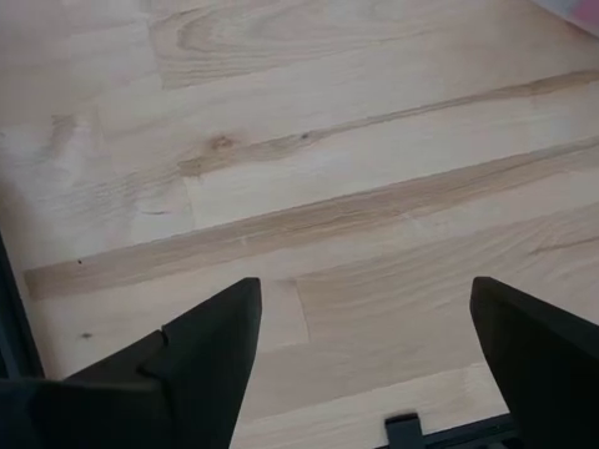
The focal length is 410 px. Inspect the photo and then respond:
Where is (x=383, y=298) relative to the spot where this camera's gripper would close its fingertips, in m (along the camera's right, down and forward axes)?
(0.041, 0.033, 0.175)

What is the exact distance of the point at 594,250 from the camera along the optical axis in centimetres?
27.5

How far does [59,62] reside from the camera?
0.911 feet

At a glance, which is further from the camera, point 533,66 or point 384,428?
point 384,428

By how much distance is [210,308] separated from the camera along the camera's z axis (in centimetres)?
8.7

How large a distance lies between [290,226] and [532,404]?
0.703 ft

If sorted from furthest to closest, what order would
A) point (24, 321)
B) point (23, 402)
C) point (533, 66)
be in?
point (24, 321)
point (533, 66)
point (23, 402)

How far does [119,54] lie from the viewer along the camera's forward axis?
0.276 metres

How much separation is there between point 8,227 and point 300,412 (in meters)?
0.237

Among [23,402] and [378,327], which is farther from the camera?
[378,327]

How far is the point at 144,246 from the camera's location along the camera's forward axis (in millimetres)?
286

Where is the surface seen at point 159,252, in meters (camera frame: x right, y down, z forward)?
(-0.096, 0.019, 0.286)

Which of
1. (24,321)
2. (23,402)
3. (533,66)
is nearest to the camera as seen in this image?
(23,402)

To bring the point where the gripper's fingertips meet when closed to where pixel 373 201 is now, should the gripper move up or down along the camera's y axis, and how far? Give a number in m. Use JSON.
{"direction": "up", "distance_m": 0.036}

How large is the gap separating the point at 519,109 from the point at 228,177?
0.679ft

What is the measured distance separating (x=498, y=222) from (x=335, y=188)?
0.390 feet

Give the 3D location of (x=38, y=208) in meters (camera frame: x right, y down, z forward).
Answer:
(-0.175, -0.010, 0.286)

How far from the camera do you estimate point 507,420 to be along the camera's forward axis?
28.7 cm

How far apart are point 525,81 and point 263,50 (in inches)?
7.13

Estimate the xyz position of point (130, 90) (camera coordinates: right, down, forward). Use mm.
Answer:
(-111, -89, 278)

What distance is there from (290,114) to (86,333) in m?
0.207

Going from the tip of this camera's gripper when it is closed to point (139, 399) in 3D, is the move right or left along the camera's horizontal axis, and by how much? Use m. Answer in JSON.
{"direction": "left", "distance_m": 0.040}

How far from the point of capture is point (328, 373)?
289mm

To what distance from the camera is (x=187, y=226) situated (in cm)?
28.4

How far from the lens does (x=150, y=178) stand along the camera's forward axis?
0.282m

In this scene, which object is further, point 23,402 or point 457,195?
point 457,195

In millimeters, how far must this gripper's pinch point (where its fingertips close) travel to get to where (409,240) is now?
181
